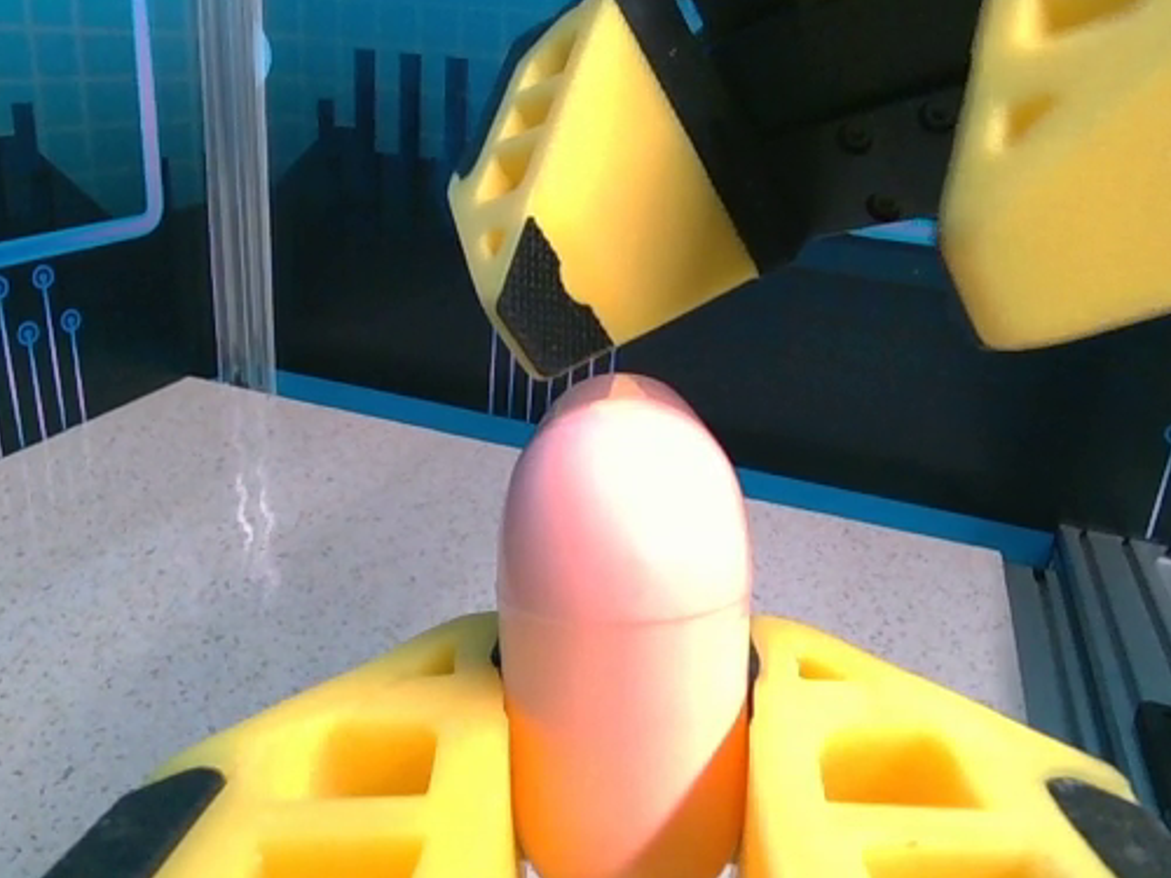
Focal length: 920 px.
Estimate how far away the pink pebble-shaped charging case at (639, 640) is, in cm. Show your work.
Real span ≈ 1.9 cm
Endpoints: (500, 640), (748, 640)
Apparent span = 748 − 500 = 248 px
Distance from the camera = focal length × real span / apparent span = 920 × 1.9 / 248 = 7.0 cm
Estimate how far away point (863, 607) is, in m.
0.56
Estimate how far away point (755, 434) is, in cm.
74.7
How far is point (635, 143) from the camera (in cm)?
14.7
